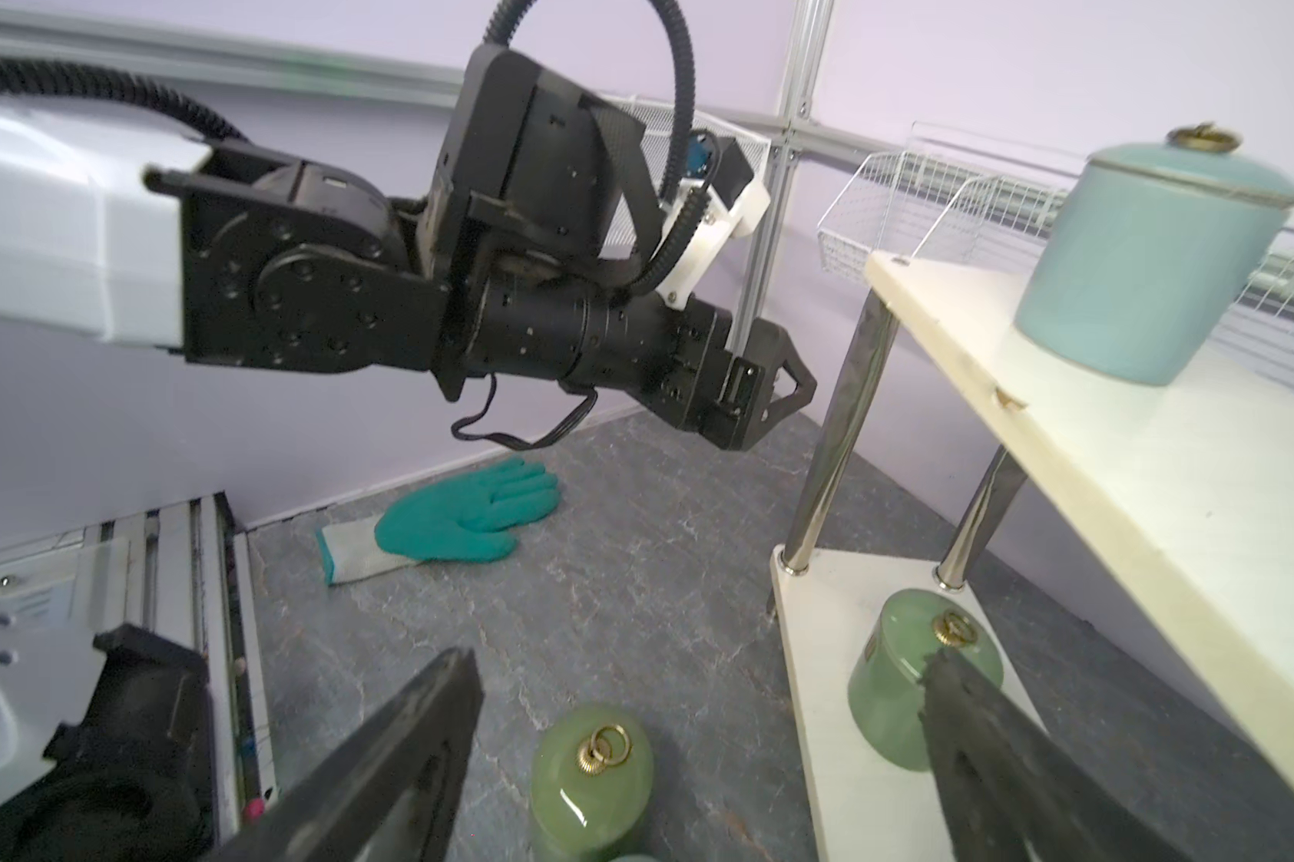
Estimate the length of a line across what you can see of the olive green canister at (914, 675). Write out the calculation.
Actual size ≈ 11.3 cm
Edge pixels: (862, 736), (968, 614)
Size in pixels = √((968 - 862)² + (736 - 614)²) = 162 px
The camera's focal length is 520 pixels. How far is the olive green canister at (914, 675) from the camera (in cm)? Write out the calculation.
Distance = focal length × actual size / size in pixels = 520 × 11.3 / 162 = 36.3 cm
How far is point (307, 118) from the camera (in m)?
0.428
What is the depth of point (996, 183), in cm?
57.0
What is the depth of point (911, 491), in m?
0.714
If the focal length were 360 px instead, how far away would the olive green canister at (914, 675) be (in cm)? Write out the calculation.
Distance = focal length × actual size / size in pixels = 360 × 11.3 / 162 = 25.1 cm
